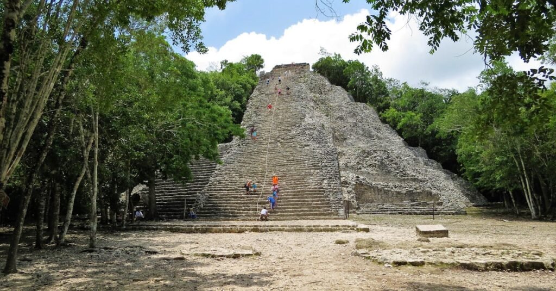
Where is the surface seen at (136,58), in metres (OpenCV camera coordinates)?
(-3.49, -2.14, 8.86)

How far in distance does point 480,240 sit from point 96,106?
30.1 ft

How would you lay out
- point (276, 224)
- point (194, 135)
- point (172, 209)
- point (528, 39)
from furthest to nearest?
point (172, 209)
point (194, 135)
point (276, 224)
point (528, 39)

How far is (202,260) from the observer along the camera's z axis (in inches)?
266

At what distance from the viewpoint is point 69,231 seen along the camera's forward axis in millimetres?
13086

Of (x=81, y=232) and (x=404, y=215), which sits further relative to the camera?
(x=404, y=215)

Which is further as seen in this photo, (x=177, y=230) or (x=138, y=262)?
(x=177, y=230)

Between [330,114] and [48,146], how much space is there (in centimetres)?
2523

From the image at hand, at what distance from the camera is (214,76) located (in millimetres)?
34219

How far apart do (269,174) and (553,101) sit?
37.6 feet

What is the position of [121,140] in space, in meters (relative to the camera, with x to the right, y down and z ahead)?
(-4.53, -0.14, 10.40)

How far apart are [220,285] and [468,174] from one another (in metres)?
22.3

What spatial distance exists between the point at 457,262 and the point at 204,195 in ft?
42.4

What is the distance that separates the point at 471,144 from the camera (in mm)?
18812

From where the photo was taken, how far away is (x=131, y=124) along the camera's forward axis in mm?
10172

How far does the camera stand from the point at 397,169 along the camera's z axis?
74.2ft

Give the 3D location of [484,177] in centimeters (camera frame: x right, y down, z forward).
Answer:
(1090, 169, 1895)

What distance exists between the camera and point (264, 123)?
2523 cm

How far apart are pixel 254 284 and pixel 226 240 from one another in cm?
503

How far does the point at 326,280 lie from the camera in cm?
494

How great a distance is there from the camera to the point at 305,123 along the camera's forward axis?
78.9ft

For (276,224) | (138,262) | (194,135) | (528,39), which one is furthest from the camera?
(194,135)

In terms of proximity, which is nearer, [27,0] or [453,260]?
[27,0]
